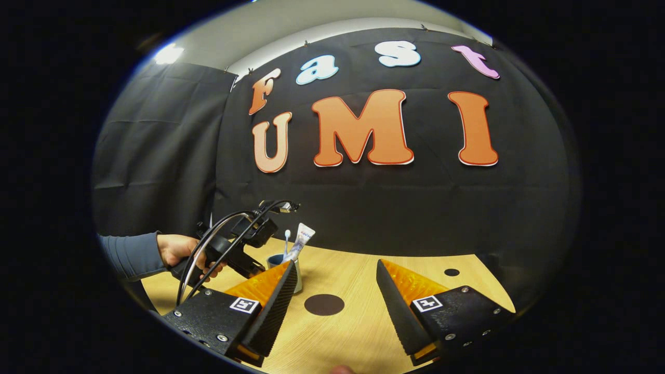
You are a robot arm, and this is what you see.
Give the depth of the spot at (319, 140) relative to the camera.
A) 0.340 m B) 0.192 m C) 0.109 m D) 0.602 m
D) 0.602 m
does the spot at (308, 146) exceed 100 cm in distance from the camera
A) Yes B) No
B) No
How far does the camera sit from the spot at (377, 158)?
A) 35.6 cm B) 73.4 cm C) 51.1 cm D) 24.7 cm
C) 51.1 cm
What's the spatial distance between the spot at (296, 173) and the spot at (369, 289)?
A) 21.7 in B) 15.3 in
A) 21.7 in
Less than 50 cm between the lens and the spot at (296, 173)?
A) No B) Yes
A) No
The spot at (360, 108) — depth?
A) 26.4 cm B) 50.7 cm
B) 50.7 cm
